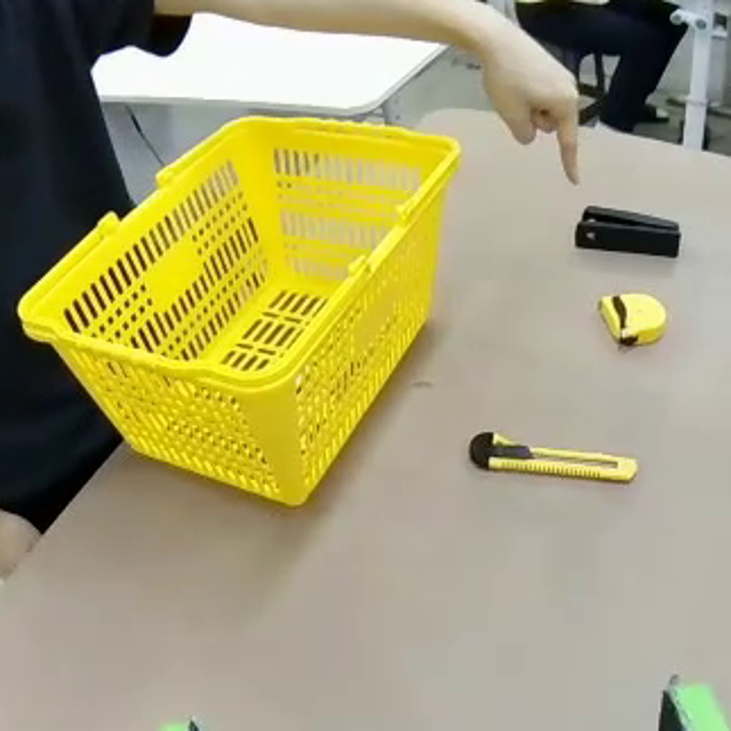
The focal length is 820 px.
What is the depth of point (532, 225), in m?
0.933
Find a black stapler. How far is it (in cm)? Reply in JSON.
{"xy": [628, 231], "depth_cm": 86.9}
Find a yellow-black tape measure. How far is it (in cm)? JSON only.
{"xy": [637, 315], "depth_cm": 78.1}
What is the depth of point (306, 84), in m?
1.303
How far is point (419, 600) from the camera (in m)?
0.624
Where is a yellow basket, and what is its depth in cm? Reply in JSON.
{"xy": [245, 293], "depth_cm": 85.2}
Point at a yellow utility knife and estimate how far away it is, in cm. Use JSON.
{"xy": [551, 462], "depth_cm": 68.7}
